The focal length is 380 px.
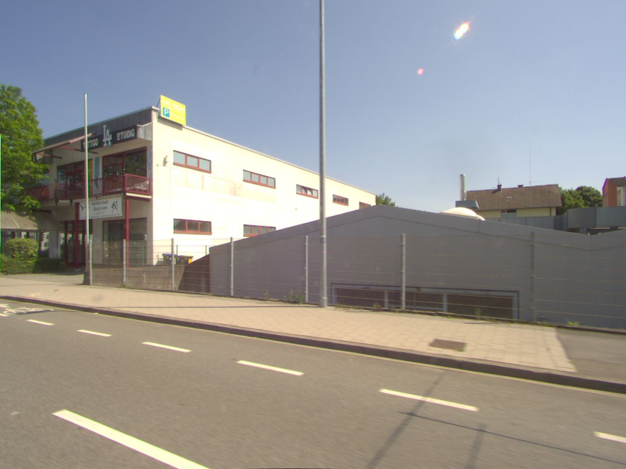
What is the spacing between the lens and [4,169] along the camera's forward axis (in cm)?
2209

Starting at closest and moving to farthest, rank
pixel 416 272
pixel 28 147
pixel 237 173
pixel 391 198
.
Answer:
1. pixel 416 272
2. pixel 28 147
3. pixel 237 173
4. pixel 391 198

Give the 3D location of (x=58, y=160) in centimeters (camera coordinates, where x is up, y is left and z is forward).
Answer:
(505, 1799, 2623)

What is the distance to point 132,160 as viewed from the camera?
85.4 feet

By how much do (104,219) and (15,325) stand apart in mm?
18068

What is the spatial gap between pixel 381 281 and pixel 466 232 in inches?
129

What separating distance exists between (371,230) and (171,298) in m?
7.41

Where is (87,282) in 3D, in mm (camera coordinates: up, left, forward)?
(-1821, 8818, 14502)

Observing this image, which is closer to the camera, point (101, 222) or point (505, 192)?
point (101, 222)

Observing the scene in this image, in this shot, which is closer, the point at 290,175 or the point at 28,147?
the point at 28,147

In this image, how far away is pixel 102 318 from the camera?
8.34 m

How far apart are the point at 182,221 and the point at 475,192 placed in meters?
57.3

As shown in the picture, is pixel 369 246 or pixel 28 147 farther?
pixel 28 147

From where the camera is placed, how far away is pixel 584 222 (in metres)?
16.9

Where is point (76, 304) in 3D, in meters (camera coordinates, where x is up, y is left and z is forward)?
(-1.77, 6.24, 9.73)

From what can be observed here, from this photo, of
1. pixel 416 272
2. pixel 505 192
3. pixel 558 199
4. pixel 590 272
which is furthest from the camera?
pixel 505 192

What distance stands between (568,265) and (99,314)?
12.8 m

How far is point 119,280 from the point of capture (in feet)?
51.2

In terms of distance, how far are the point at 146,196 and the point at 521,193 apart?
6139 cm

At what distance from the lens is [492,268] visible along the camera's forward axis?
488 inches

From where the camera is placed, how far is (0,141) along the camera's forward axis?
2134cm

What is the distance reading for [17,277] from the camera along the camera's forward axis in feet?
55.2

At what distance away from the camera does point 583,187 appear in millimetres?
72983
